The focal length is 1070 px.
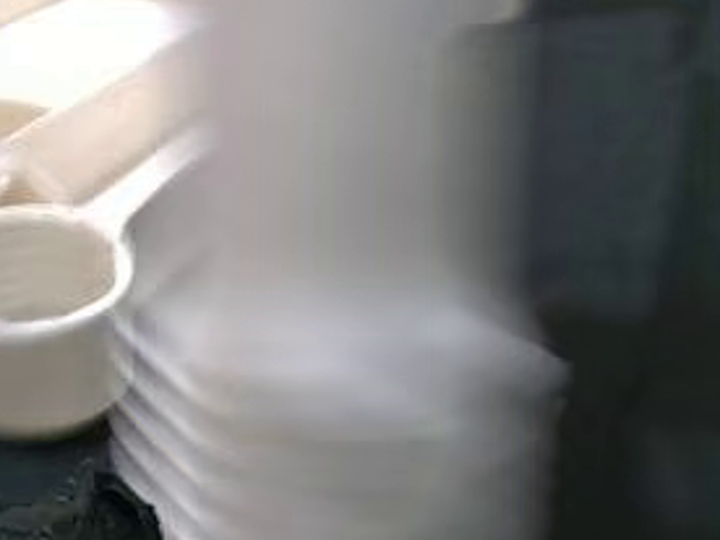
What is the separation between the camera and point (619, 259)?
15.19 inches

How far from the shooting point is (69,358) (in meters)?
0.264

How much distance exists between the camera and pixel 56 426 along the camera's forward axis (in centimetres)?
26.7

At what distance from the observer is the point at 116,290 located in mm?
273

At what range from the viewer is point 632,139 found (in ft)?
1.505

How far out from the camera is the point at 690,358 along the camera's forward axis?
1.118 ft

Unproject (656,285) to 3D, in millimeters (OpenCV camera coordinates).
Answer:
(105, 6, 374)

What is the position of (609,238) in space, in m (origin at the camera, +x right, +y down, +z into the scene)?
(0.093, -0.011, 0.396)

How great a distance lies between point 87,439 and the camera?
269 mm

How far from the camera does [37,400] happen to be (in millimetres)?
265

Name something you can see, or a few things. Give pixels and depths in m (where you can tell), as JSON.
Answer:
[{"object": "open corner socket", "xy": [22, 309], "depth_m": 0.283}, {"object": "blurred thread", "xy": [343, 504]}]
